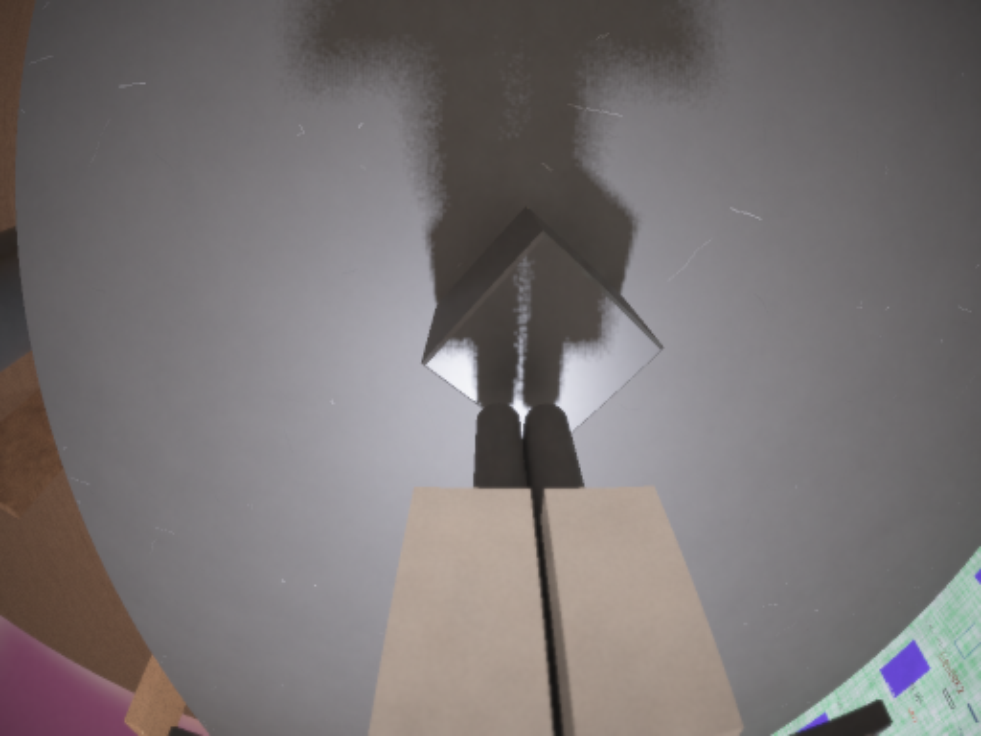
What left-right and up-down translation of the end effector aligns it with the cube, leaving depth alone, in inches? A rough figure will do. right: 0, up: 1
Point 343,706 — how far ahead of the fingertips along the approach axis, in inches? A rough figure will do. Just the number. 3
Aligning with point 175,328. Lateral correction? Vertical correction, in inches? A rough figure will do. left: 6, up: 0
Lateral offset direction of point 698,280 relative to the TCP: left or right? right
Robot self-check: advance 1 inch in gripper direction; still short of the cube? No.
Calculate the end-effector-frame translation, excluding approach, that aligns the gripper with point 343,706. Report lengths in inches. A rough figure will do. left: 6, down: 16
